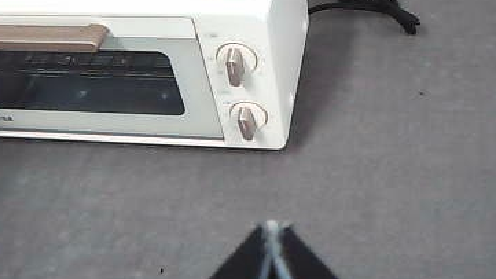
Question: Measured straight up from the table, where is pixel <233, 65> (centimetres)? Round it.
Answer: ~15 centimetres

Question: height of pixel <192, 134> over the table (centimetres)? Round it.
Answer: ~4 centimetres

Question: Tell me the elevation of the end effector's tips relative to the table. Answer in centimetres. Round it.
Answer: ~40 centimetres

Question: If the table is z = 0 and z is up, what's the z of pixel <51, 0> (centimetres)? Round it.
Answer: ~20 centimetres

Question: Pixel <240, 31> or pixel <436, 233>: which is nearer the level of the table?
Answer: Pixel <436, 233>

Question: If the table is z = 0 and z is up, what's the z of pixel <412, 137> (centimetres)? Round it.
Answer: ~0 centimetres

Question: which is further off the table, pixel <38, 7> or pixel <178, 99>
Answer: Pixel <38, 7>

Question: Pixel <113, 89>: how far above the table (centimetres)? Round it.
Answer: ~9 centimetres

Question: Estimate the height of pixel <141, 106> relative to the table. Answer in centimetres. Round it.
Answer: ~7 centimetres

